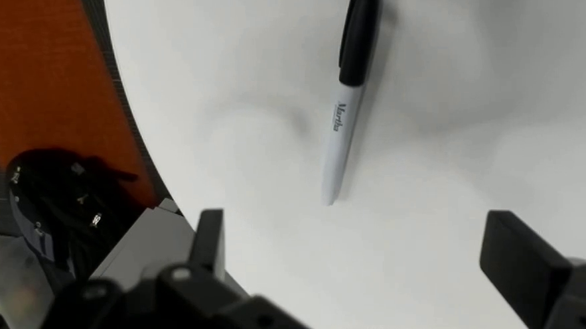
depth check: the point at <484, 264> beyond the point at <274, 28>?
1. Yes 2. No
-> 2. No
depth of the point at <119, 50> relative to the point at <423, 62>, how much more
1. 11.9 cm 2. 19.3 cm 3. 4.5 cm 4. 7.3 cm
-> 3. 4.5 cm
I want the depth gap: how far behind the point at <385, 173> is the point at <61, 19>?
1. 91.1 cm 2. 153.1 cm 3. 32.3 cm 4. 54.2 cm
-> 1. 91.1 cm
depth from camera for the point at <10, 72>
1. 135.2 cm 2. 80.3 cm
-> 1. 135.2 cm
